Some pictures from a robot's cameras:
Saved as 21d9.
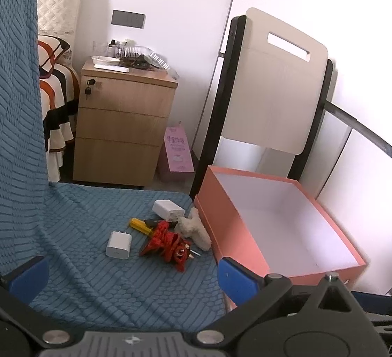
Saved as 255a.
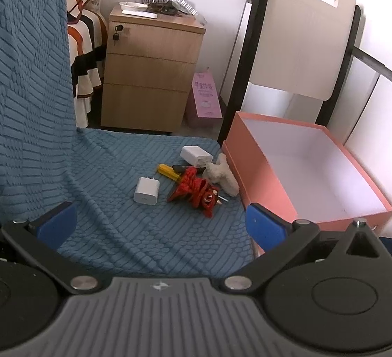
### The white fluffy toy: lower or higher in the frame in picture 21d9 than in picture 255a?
lower

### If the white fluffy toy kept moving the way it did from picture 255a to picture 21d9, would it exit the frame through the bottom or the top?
the bottom

